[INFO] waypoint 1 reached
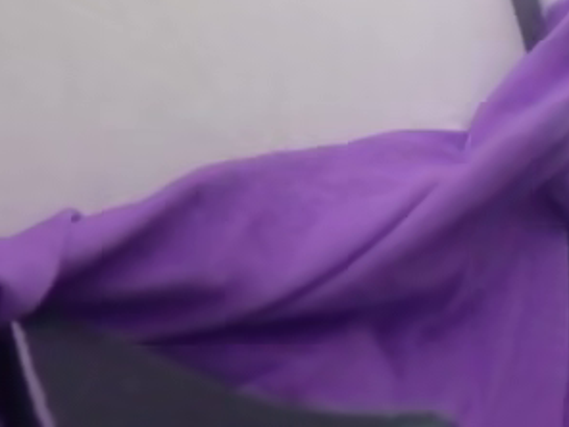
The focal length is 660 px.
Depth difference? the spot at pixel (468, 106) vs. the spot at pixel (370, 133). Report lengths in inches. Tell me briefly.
4.9 inches behind.
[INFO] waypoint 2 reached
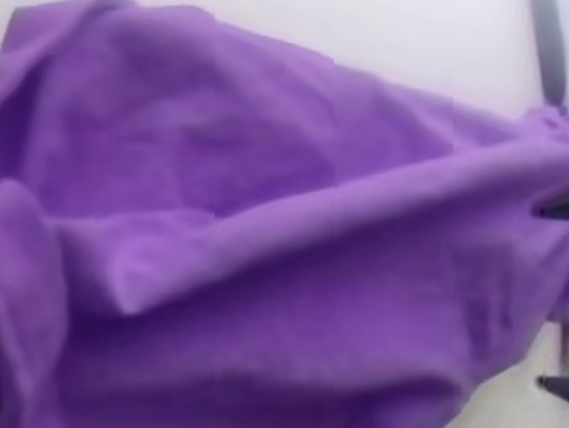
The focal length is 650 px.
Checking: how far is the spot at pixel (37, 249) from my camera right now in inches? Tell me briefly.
Maybe 4.7 inches.
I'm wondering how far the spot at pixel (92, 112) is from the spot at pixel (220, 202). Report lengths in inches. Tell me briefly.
Close to 1.6 inches.
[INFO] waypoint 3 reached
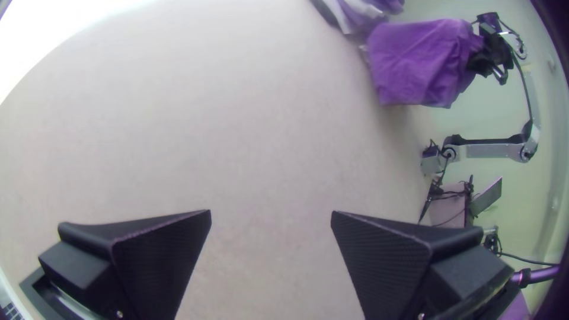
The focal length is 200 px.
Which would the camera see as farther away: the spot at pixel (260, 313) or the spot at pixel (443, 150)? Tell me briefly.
That's the spot at pixel (443, 150).
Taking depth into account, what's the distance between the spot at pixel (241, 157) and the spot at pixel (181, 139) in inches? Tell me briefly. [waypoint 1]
roughly 1.0 inches
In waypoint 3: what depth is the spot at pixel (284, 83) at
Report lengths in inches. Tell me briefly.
The depth is 12.0 inches.
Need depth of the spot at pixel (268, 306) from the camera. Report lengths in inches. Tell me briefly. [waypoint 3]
9.2 inches.
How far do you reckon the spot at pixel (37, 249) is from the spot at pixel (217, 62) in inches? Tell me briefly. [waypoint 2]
3.0 inches or so.
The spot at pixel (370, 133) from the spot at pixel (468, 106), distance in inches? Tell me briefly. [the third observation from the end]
Best guess: 5.9 inches.
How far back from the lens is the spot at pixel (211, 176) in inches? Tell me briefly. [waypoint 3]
Looks like 9.2 inches.
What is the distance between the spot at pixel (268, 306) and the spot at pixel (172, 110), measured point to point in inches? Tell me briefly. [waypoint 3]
approx 11.4 inches
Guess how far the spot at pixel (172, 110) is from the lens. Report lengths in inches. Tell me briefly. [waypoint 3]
The depth is 8.9 inches.
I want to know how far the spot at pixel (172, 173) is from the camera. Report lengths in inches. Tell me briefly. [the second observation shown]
I'd say 6.2 inches.
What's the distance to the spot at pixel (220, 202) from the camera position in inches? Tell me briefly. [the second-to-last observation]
Approximately 6.5 inches.
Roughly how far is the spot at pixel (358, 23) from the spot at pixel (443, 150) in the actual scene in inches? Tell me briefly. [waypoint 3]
Just about 16.9 inches.
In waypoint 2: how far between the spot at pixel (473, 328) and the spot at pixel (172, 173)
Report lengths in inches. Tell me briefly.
The distance is about 7.6 inches.
